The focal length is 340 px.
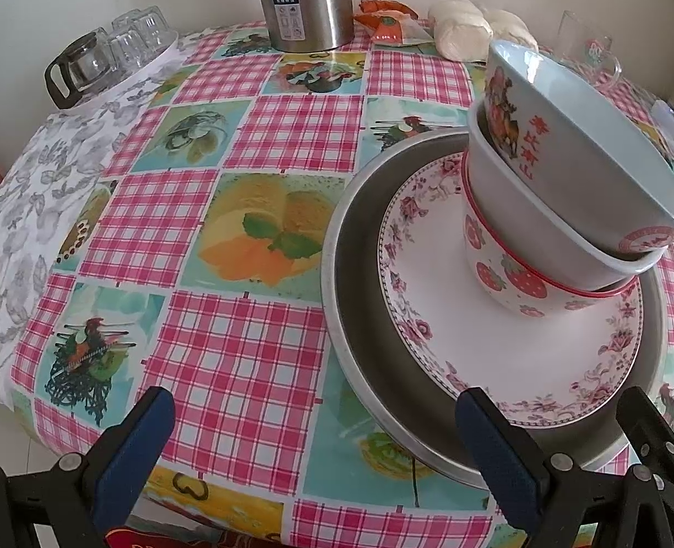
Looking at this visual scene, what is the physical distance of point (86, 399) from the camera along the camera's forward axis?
0.627ft

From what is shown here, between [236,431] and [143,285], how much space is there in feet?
0.46

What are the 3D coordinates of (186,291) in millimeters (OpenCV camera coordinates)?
(-112, 13, 236)

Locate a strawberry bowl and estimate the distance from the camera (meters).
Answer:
(507, 285), 0.147 meters

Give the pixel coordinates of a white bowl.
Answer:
(524,202)

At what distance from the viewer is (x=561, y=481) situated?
54mm

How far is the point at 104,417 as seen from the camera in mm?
185

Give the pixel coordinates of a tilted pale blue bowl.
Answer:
[607,136]

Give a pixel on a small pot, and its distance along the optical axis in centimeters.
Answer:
(87,62), 38.6 centimeters

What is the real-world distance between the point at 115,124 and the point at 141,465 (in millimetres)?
471

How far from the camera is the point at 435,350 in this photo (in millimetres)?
168

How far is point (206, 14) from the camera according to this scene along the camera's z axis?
1.578 ft

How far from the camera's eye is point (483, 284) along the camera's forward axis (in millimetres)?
175

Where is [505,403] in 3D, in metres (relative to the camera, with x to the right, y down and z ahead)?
(0.087, 0.064, 0.149)

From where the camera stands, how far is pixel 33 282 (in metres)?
0.25

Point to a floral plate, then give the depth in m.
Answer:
(425, 312), 0.183 m

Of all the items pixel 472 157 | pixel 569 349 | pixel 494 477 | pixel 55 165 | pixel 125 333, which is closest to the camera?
pixel 494 477

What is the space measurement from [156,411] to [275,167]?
9.55 inches

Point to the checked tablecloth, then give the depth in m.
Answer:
(227, 356), 0.210 m

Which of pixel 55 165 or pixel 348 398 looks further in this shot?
pixel 55 165

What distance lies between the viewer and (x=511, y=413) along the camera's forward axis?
5.48 inches

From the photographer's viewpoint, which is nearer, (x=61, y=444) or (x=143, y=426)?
(x=143, y=426)

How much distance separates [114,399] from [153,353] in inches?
1.89
